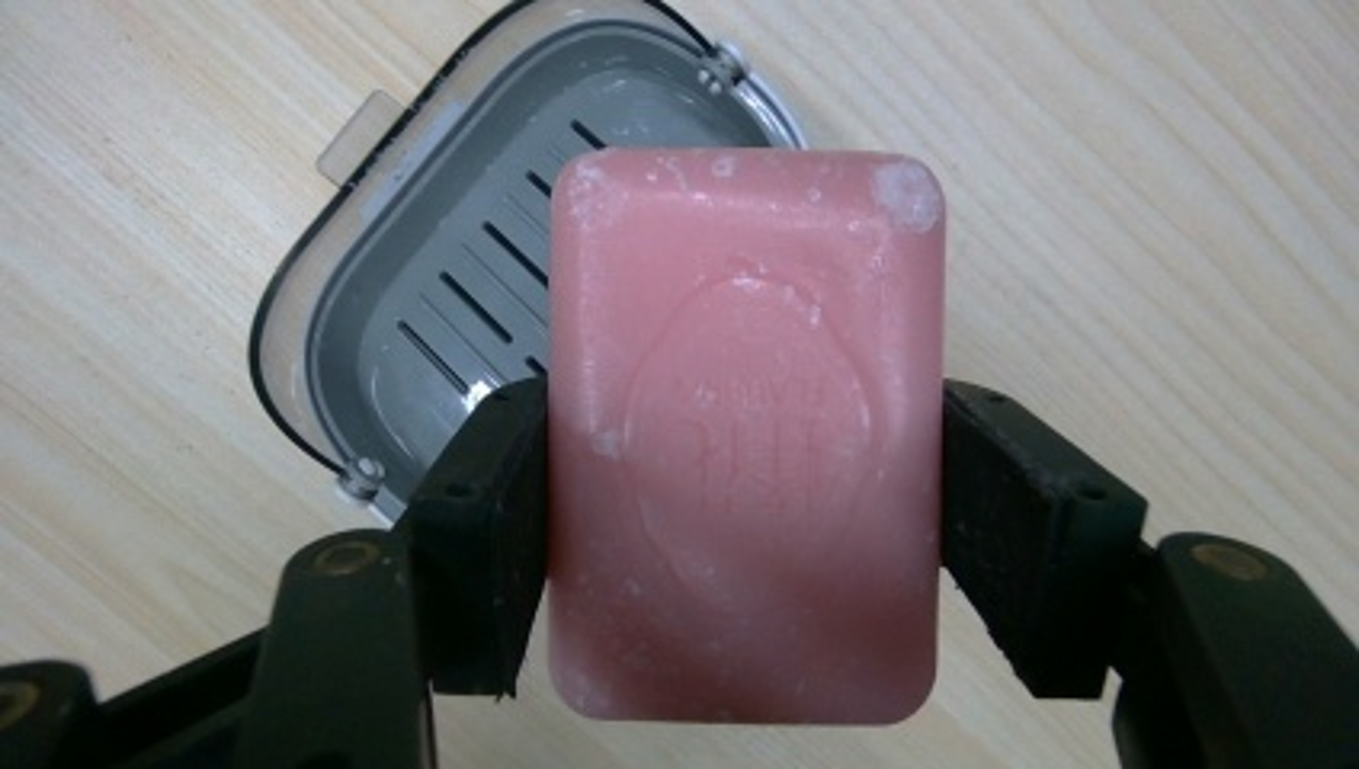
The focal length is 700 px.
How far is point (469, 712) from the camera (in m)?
0.217
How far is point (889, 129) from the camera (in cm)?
19.8
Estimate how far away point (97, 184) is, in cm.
19.5
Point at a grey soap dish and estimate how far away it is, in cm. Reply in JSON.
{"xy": [399, 328], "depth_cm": 17.6}
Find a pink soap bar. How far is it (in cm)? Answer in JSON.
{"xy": [748, 325], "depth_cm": 8.5}
